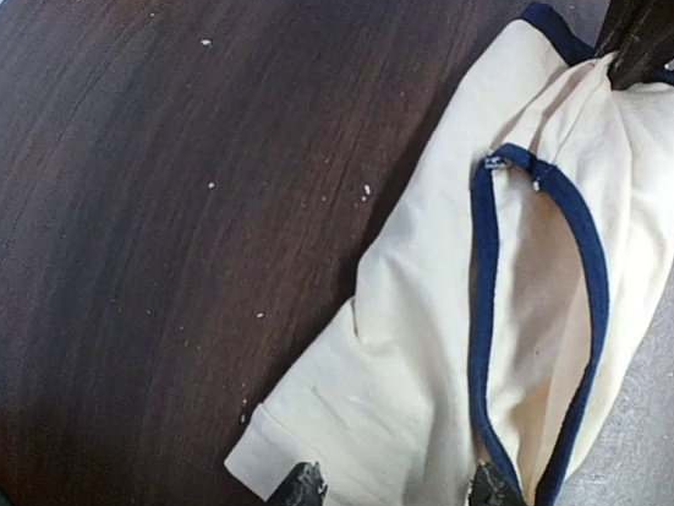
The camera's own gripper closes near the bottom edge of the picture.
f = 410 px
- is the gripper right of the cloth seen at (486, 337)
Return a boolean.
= False
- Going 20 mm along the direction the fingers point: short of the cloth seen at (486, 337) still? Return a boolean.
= True
